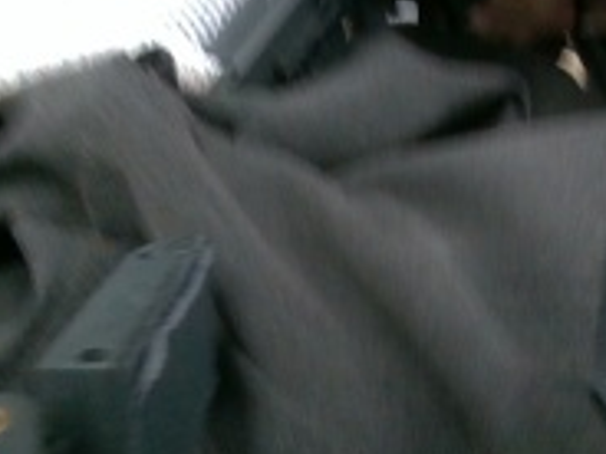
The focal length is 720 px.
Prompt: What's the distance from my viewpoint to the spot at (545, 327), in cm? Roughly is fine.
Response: Estimated at 14 centimetres.

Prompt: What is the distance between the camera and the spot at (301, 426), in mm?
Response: I'd say 121 millimetres.

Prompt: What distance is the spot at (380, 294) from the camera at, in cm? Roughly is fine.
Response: Roughly 14 centimetres.

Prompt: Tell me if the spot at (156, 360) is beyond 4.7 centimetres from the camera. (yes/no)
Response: Yes

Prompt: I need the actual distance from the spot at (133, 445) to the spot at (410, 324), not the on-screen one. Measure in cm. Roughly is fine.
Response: About 7 centimetres apart.

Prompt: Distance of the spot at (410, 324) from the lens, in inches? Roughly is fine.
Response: Depth: 5 inches.

